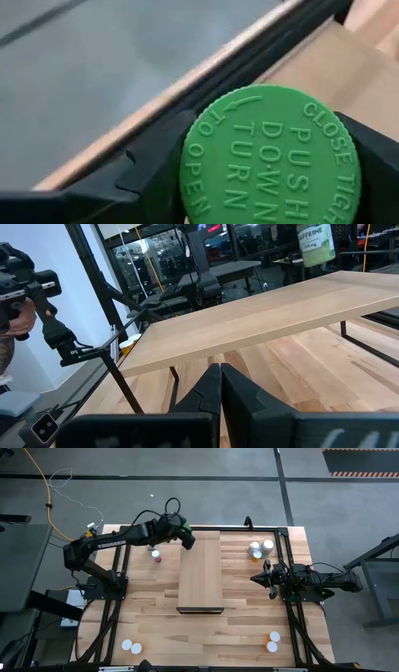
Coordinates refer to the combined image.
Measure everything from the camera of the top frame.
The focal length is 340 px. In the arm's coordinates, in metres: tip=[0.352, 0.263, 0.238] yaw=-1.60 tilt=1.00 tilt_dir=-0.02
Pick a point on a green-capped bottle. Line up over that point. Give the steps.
Green-capped bottle: pixel (267, 168)
Going straight down, the gripper lands at: (266, 128)
Error right in the image ≈ -0.002 m
Error up in the image ≈ -0.023 m
Image right, in the arm's axes = (cos(yaw), sin(yaw)) = (cos(-1.60), sin(-1.60)) = (-0.029, -1.000)
Image up, in the arm's axes = (-sin(yaw), cos(yaw)) = (1.000, -0.029)
Move = error right · image right + error up · image up = -0.002 · (-0.029, -1.000) + (-0.023) · (1.000, -0.029) = (-0.023, 0.003) m
Goal = tip + move = (0.352, 0.263) + (-0.023, 0.003) = (0.329, 0.266) m
Length of the move = √((-0.023)² + 0.003²) = 0.023 m
Lined up before the move (within 0.02 m)? 0.023 ≥ 0.02, so no
